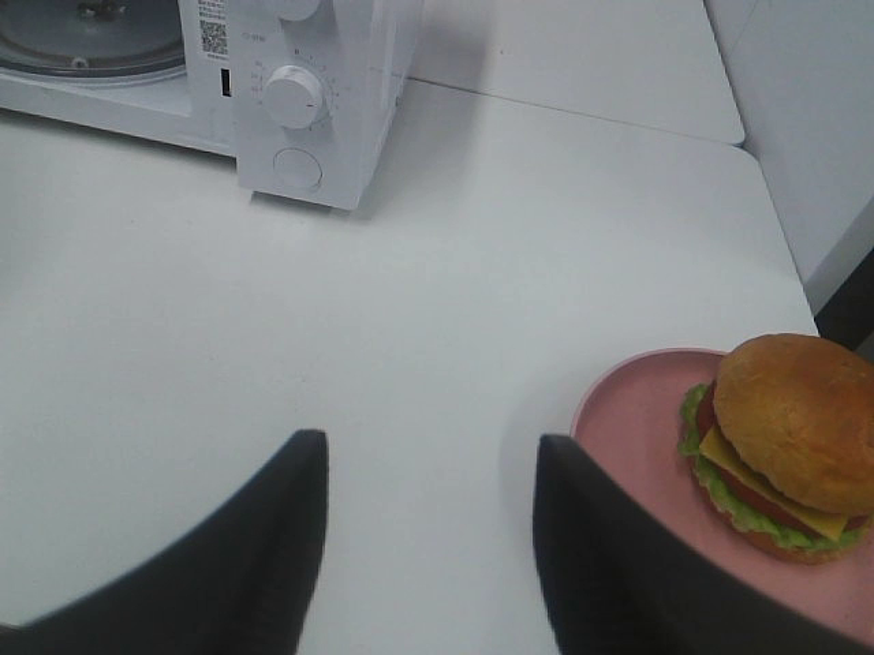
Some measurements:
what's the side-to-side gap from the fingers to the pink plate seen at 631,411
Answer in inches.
5.1 inches right
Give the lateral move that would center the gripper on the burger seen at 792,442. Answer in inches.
7.4 inches right
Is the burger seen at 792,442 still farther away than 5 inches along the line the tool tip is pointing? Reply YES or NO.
YES
